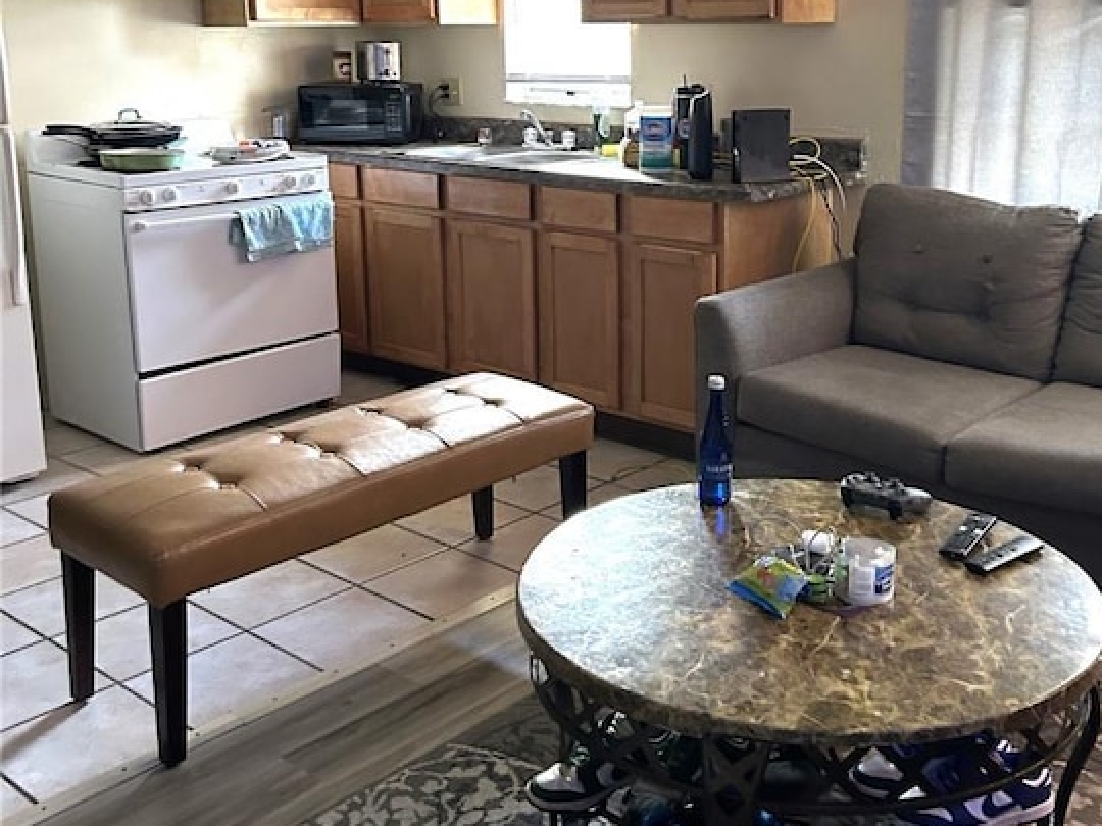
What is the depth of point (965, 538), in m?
2.32
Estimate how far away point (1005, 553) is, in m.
2.25
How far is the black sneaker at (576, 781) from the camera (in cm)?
211.9
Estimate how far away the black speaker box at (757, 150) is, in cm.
399.6
